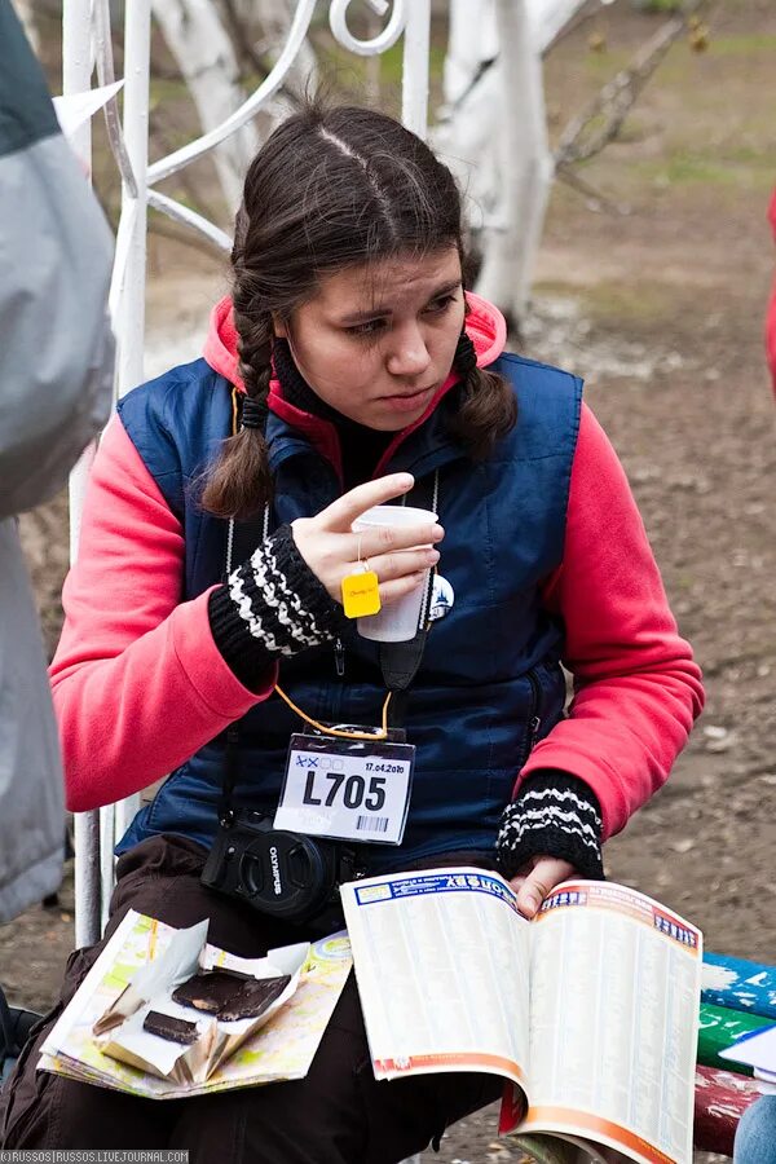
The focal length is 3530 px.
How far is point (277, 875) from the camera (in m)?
4.363
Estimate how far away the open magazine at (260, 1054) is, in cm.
383.4
